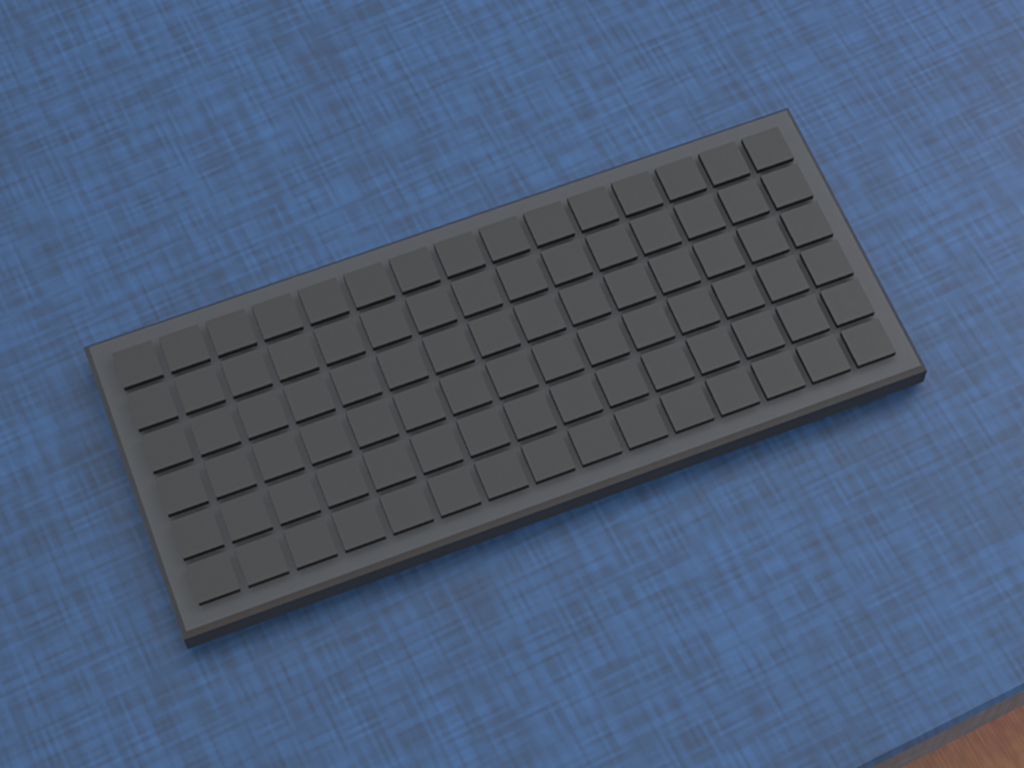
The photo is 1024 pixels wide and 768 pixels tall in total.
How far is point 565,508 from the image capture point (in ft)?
2.832

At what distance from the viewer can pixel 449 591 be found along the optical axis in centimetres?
85.4

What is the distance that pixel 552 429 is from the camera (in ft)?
2.847

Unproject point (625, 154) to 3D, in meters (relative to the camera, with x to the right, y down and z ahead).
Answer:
(0.047, -0.095, 0.940)

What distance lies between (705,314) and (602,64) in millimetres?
135

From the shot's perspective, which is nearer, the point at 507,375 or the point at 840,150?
the point at 507,375

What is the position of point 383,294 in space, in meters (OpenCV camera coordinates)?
(-0.050, -0.035, 0.892)

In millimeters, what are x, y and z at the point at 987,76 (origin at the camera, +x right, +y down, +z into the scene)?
(199, -129, 955)

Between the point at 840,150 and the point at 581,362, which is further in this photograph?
the point at 840,150

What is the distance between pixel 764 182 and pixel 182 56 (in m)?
0.253

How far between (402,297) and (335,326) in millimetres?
29

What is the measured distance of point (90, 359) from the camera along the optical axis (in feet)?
2.906

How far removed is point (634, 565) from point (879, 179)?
0.199 meters

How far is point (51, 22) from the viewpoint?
0.973 metres

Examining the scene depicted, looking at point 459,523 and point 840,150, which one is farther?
point 840,150

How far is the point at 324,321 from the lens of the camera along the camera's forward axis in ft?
2.919

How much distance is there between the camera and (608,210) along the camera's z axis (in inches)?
35.75

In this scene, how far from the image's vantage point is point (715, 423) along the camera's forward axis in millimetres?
869

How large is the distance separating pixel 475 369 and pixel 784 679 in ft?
0.546

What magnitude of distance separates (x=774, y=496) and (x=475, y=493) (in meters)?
0.115

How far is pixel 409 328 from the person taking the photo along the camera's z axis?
2.916 feet
